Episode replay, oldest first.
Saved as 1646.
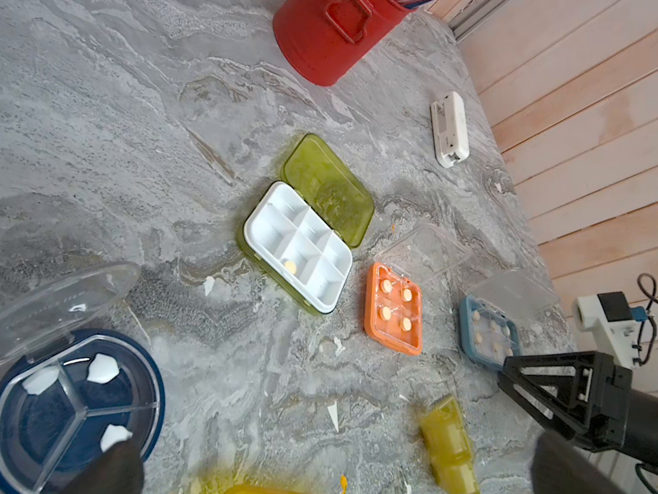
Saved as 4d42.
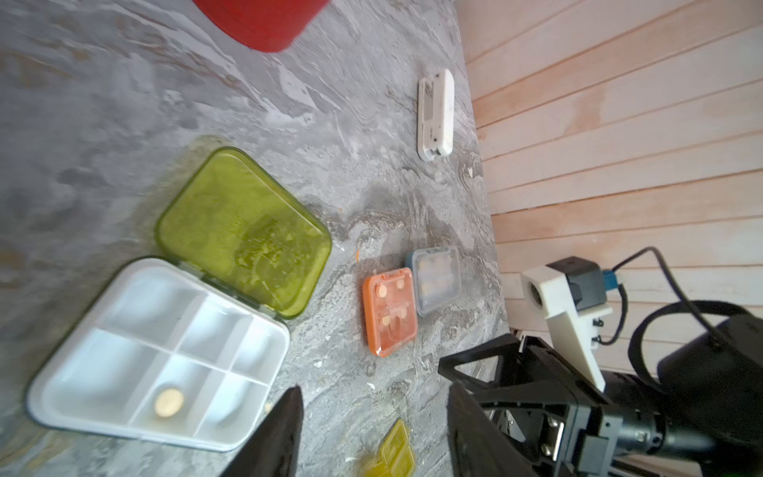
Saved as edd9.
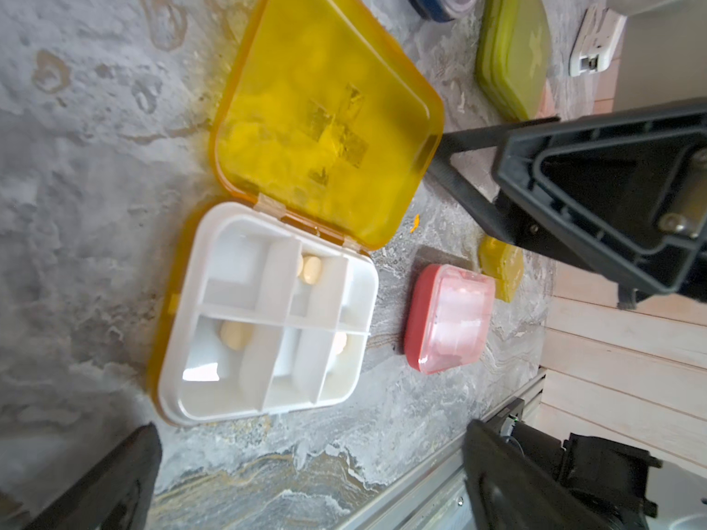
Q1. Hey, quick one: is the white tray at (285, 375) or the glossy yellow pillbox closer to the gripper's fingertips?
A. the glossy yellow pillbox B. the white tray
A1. B

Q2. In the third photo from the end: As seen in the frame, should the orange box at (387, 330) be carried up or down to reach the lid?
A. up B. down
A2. A

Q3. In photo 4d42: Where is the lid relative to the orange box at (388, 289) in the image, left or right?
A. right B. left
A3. B

